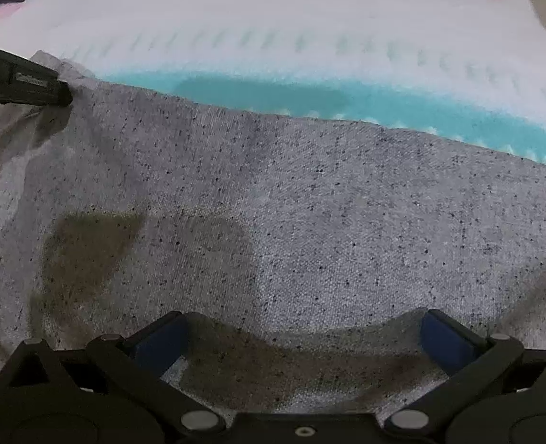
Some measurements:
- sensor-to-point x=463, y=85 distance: 0.203 m
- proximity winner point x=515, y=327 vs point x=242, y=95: point x=515, y=327
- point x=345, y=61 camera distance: 0.217 m
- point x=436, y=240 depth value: 0.145 m
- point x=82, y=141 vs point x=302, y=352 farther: point x=82, y=141
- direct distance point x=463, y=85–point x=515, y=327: 0.161 m
